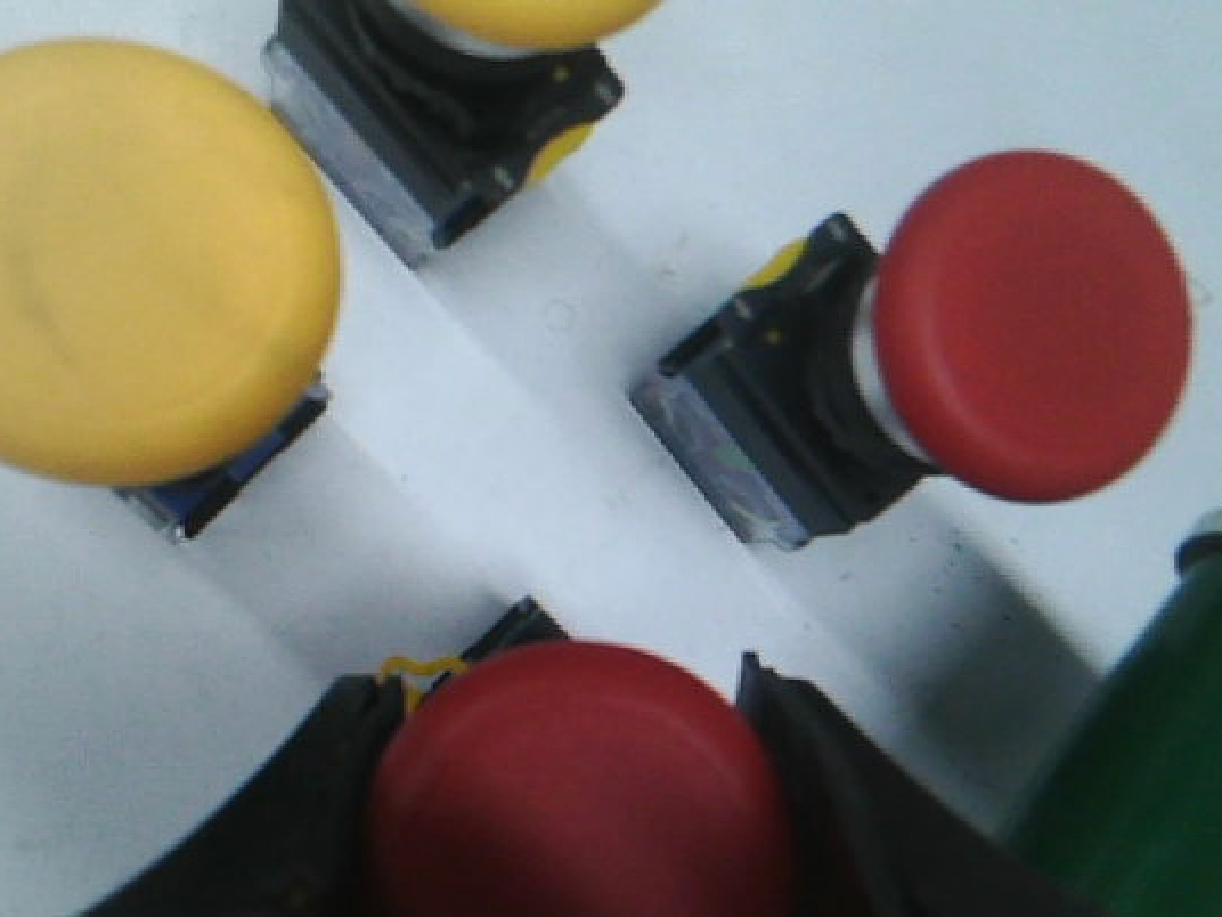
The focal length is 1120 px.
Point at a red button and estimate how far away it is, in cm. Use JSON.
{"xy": [1031, 320], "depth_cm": 11.9}
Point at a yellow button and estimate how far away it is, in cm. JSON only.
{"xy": [99, 249], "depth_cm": 9.4}
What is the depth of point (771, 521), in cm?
17.4
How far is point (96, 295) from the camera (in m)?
0.09
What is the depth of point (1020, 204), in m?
0.12
